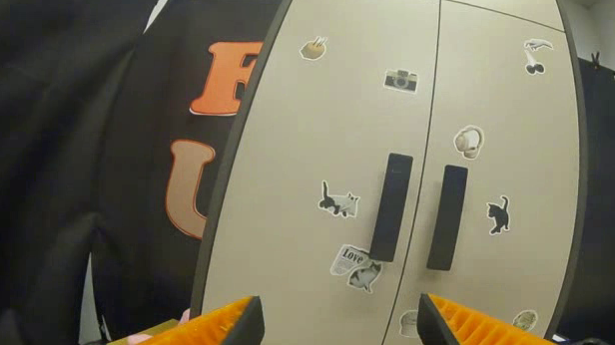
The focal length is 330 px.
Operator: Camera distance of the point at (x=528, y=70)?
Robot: Around 37.7 cm
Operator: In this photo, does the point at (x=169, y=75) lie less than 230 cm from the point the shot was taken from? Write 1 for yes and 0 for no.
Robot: 1
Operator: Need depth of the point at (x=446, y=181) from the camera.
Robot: Around 34.5 cm
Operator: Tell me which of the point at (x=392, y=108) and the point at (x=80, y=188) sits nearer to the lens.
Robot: The point at (x=392, y=108)
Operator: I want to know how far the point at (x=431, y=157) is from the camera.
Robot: Around 38.3 cm
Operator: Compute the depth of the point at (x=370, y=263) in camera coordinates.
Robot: Around 37.4 cm
